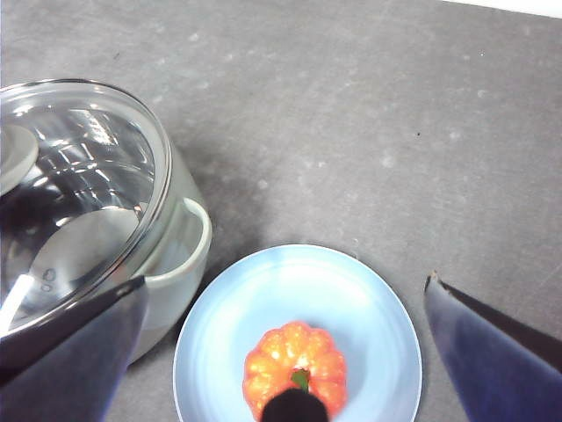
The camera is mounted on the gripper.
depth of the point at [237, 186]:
445 mm
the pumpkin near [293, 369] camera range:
283 mm
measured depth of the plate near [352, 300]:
359 mm
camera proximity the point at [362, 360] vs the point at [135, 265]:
the point at [135, 265]
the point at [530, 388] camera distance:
83 mm
